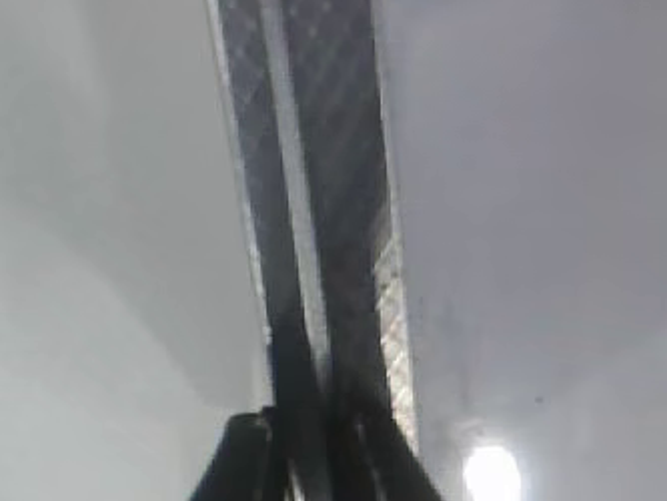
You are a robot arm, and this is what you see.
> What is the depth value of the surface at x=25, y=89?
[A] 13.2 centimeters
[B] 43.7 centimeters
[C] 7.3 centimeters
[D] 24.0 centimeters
A
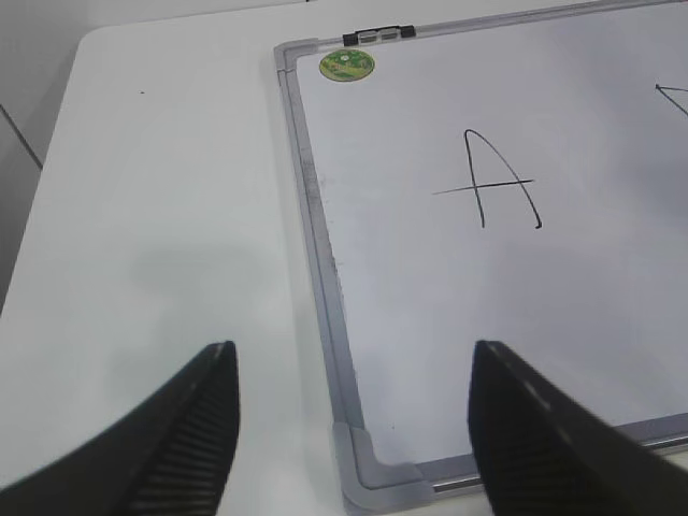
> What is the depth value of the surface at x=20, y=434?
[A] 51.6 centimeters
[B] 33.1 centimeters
B
